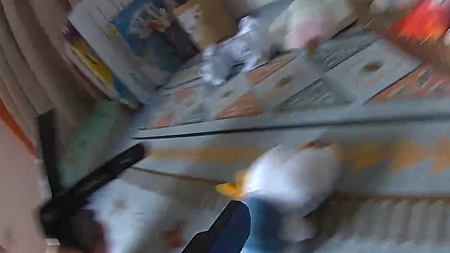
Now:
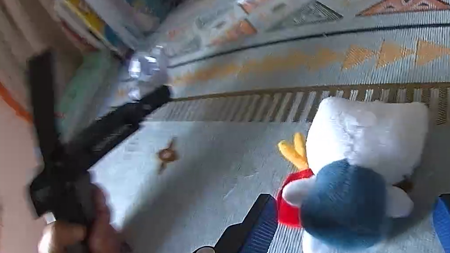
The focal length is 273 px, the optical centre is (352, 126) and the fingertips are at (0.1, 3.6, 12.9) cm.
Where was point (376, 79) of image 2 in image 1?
[390, 189]
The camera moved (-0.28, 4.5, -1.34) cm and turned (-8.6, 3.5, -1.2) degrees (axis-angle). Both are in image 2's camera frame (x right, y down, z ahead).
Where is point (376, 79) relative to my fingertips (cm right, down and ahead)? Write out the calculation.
Same point in image 1: (390, 189)
Lens distortion: small
With the camera's turn undone = (390, 189) rotated by (8.6, -3.5, 1.2) degrees = (372, 147)
Disparity in y = 147 − 79 = 68 px
Pixels from centre = 147 − 126 = 21 px
Depth = (focal length × move down − pixels from centre × move ahead) ÷ disparity = (273 × 4.5 − 21 × (-1.34)) ÷ 68 = (1228.5 − (-28.14)) ÷ 68 = 1256.64 ÷ 68 = 18.5 cm
Right of the camera = (x − centre x) × depth ÷ focal length = (376 − 352) × 18.5 ÷ 273 = 1.6 cm
Down from the camera = (y − centre y) × depth ÷ focal length = (79 − 126) × 18.5 ÷ 273 = -3.2 cm
Offset = (right, down, depth) − fingertips = (1.6, -3.2, 18.5) − (0.1, 3.6, 12.9) = (1.5, -6.8, 5.6) cm
Would closing now pinch that exact spot? no
